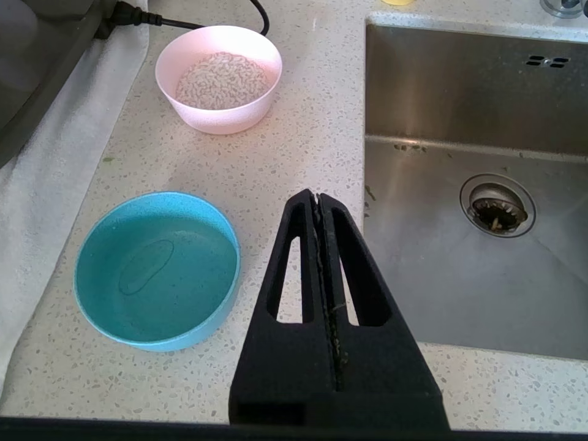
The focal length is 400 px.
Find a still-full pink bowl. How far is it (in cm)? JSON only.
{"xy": [210, 40], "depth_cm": 43.6}
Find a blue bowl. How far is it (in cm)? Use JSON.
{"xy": [158, 255], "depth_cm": 33.2}
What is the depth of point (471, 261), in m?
0.454
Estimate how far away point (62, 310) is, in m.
0.316
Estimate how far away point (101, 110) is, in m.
0.415
